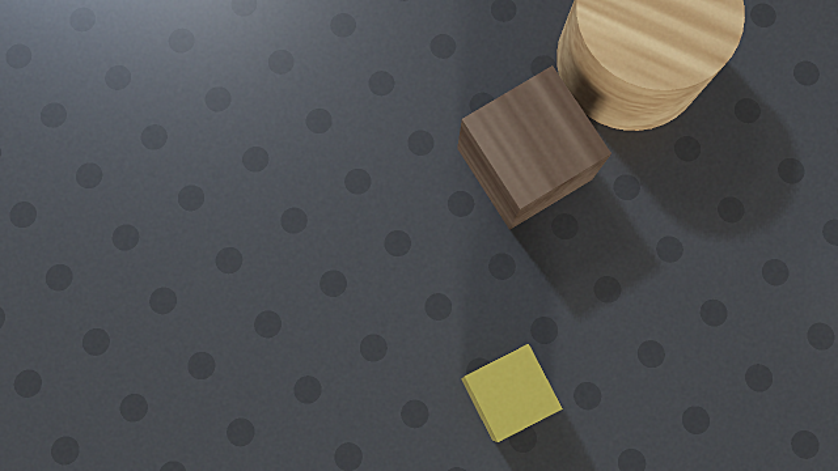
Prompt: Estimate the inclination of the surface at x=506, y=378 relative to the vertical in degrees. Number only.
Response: 90

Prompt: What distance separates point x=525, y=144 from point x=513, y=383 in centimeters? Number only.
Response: 7.0

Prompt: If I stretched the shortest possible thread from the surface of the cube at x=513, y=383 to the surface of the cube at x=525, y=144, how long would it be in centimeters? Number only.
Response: 3.8

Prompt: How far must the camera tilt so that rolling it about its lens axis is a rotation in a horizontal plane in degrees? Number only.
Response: 11

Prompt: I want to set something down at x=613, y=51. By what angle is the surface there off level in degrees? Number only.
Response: 0

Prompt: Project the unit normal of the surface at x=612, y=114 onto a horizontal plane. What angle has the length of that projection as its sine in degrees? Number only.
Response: 90

